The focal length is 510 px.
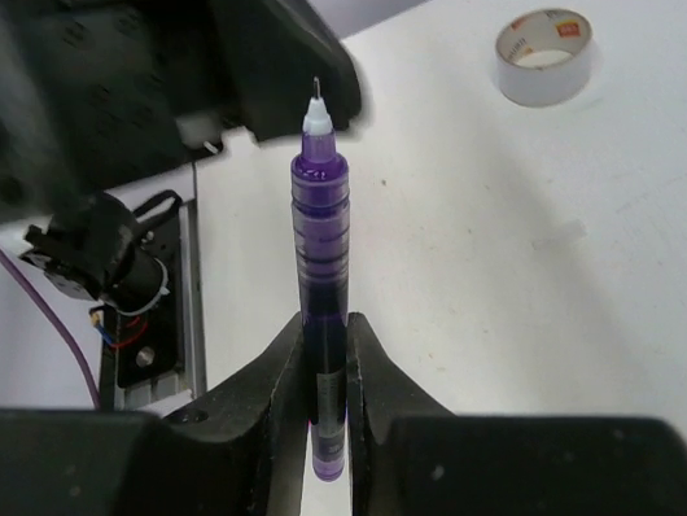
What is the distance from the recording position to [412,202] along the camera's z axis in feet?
1.576

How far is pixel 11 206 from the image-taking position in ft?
0.461

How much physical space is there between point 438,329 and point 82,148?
1.030ft

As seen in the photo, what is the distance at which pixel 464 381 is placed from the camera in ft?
1.243

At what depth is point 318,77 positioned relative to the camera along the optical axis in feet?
0.364

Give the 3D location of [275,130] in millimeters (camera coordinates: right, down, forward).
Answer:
(-19, -35, 141)

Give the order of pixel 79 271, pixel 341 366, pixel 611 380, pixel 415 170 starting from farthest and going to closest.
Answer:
1. pixel 415 170
2. pixel 79 271
3. pixel 611 380
4. pixel 341 366

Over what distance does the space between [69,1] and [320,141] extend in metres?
0.103

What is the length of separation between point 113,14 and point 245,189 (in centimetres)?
42.9

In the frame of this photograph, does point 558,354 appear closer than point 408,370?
Yes

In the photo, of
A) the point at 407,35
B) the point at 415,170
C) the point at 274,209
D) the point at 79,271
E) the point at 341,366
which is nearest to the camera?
the point at 341,366

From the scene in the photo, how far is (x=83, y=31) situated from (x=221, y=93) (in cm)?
4.2

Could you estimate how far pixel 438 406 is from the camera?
80 millimetres

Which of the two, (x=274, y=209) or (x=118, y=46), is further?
(x=274, y=209)

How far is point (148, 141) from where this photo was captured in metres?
0.158

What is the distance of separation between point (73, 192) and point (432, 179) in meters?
0.384

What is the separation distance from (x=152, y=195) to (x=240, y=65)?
20.43 inches

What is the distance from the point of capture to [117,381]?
1.610ft

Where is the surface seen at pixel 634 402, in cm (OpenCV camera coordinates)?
(19.5, 9.7, 33.1)

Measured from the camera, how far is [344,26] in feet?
2.260

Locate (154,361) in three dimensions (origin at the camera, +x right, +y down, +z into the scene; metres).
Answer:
(-0.180, 0.098, 0.484)

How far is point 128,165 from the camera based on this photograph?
0.157m

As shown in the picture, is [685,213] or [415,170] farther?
[415,170]
